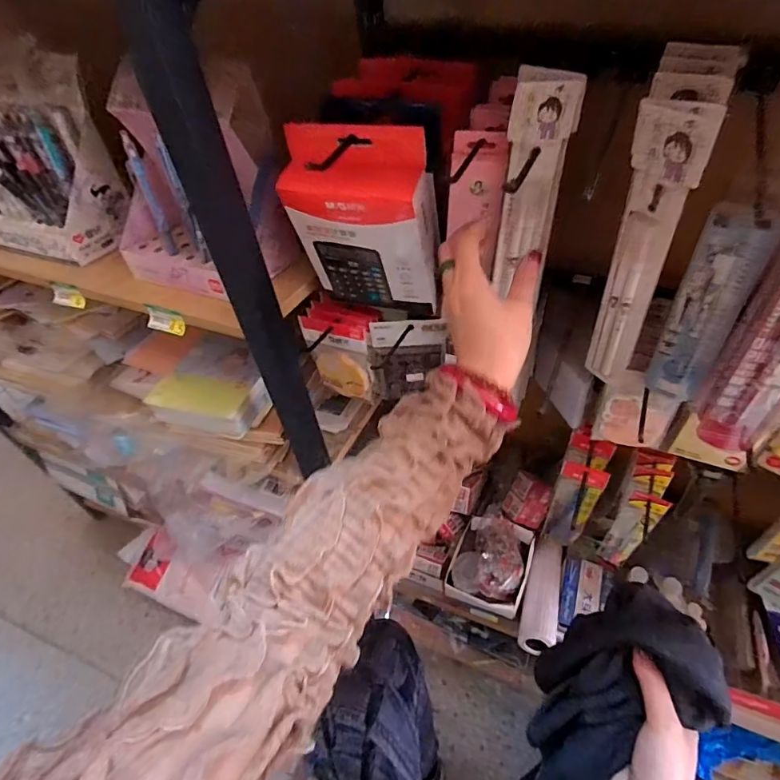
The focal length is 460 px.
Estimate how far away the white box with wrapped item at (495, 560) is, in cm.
75.5
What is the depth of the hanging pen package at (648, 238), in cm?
36.1
